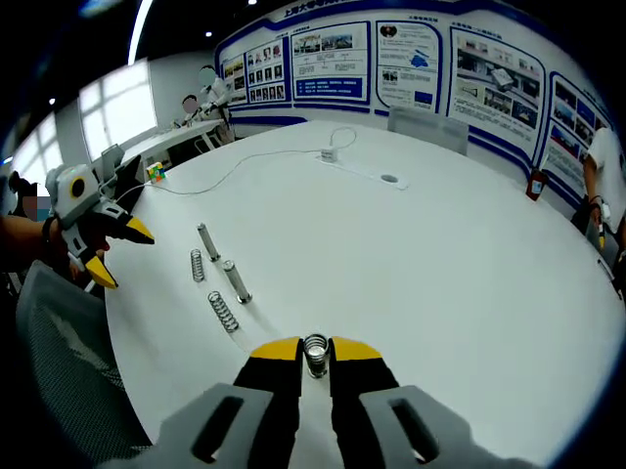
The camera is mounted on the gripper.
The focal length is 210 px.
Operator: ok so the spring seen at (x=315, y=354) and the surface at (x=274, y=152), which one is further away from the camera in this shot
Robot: surface at (x=274, y=152)
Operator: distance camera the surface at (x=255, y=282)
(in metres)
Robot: 0.23
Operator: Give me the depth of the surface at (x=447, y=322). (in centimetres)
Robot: 18
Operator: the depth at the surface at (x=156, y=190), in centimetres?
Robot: 47
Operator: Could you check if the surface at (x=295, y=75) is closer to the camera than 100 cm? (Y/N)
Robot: N
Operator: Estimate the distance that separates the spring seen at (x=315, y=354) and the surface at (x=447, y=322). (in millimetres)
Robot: 161
